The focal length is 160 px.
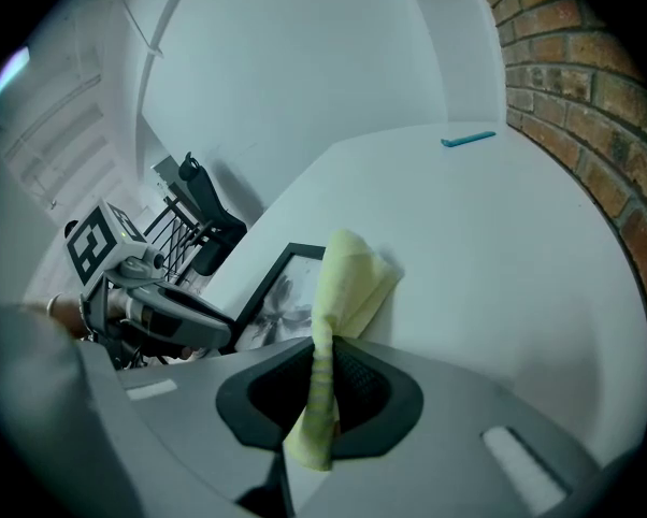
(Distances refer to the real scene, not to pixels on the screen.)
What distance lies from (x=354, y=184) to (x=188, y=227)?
3.905m

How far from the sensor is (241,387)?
1.86 inches

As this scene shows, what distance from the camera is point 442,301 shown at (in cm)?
10.3

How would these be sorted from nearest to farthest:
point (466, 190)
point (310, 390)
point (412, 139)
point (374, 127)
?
point (310, 390) → point (466, 190) → point (412, 139) → point (374, 127)

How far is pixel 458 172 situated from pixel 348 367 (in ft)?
0.927

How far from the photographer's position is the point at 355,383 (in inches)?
2.83

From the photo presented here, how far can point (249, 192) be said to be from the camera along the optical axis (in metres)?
1.323

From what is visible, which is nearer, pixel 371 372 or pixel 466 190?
pixel 371 372

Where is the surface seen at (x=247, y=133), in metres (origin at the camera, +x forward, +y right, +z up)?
(0.832, -0.491, 0.804)

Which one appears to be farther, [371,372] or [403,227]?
[403,227]

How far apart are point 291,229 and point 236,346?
7.01 inches

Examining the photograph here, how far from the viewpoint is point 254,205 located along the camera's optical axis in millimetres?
1454

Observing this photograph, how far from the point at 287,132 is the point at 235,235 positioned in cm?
92.3

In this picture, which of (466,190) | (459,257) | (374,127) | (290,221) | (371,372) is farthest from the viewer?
(374,127)

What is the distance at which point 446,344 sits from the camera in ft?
0.278

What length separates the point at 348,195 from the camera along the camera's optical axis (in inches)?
9.76

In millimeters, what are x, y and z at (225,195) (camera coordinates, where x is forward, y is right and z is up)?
(1511, -1050, 679)

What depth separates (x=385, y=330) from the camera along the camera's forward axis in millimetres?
109

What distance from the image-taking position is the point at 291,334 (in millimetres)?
130

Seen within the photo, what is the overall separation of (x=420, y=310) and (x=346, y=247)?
0.075 meters

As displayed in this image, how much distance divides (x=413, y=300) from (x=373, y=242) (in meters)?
0.074

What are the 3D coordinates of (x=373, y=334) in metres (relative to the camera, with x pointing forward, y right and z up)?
(0.112, 0.037, -0.057)
